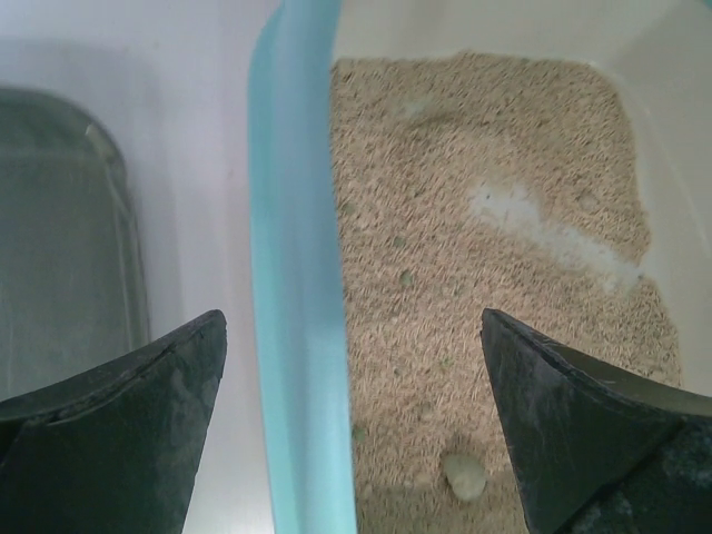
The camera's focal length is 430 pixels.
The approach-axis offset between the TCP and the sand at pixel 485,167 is 201 millimetres.
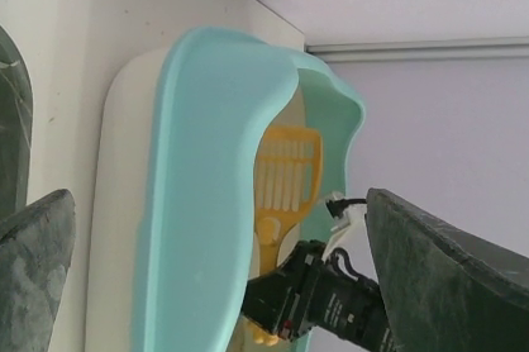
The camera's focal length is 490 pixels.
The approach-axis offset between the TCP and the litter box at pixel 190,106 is 188 millimetres.
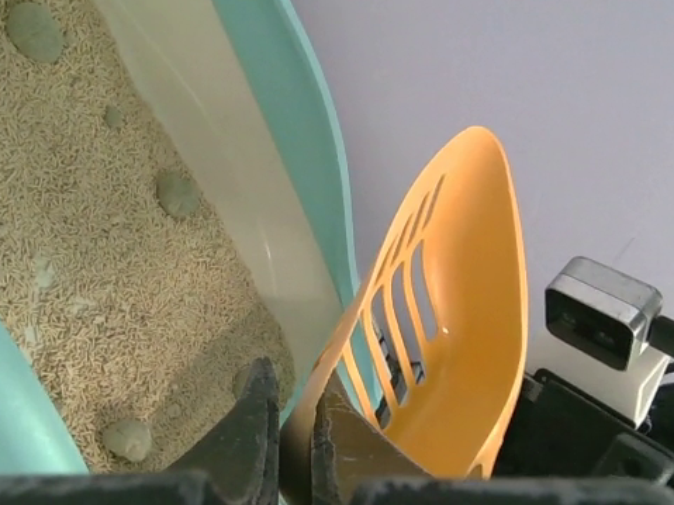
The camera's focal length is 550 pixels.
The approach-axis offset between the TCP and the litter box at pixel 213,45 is 311 millimetres.
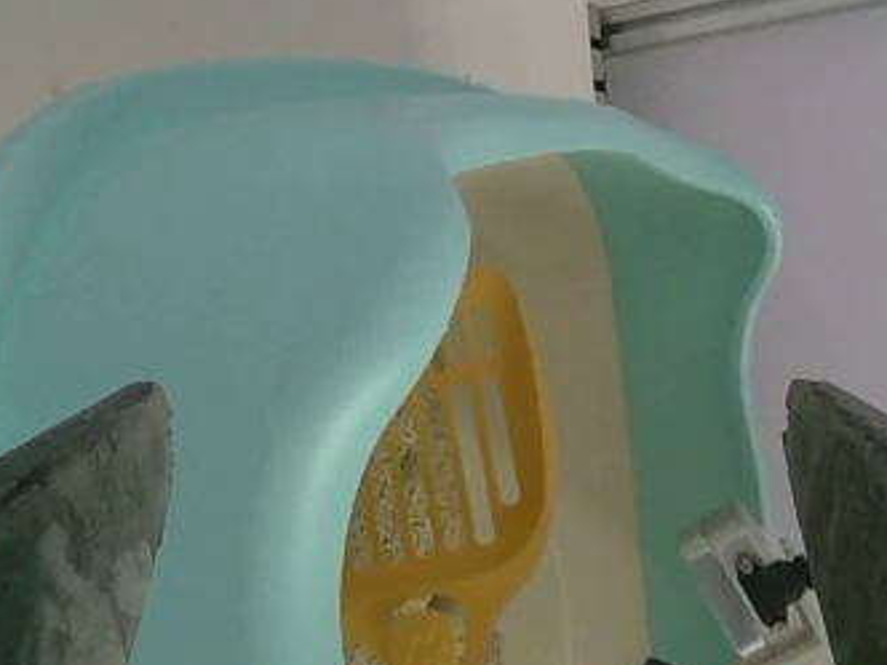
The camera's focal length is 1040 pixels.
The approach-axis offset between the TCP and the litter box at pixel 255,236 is 52 millimetres.
